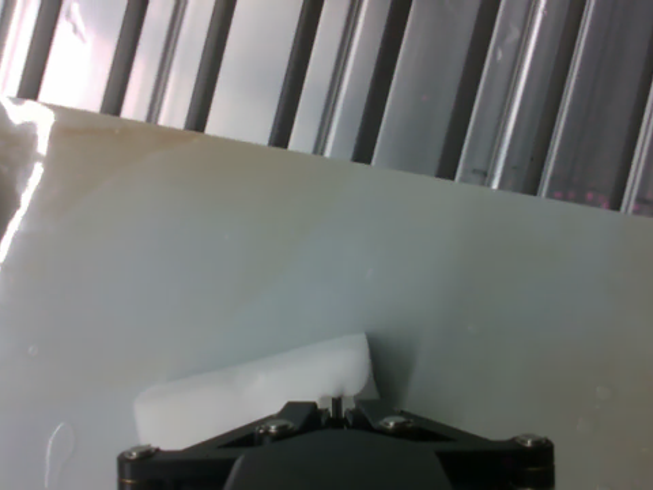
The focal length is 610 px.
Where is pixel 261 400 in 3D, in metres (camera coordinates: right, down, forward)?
(-0.029, 0.070, 0.280)

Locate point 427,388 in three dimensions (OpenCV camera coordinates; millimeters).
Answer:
(46, 66, 280)

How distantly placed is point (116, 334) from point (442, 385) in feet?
0.50

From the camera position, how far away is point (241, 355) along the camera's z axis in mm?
285

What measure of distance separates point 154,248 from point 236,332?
0.05m

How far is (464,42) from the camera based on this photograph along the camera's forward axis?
28.2 centimetres

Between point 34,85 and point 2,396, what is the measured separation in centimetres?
14.5

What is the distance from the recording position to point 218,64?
0.29 m

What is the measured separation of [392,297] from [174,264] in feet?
0.33

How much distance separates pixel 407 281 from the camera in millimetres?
281

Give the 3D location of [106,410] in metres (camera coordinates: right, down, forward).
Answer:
(-0.101, 0.076, 0.288)

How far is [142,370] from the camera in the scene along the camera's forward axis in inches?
11.32

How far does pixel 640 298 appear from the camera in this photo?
27.5 cm

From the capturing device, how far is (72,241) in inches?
11.42

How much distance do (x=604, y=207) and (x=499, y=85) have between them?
74mm

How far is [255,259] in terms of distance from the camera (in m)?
0.28

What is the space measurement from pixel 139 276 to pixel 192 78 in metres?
0.10

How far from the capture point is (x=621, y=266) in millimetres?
276
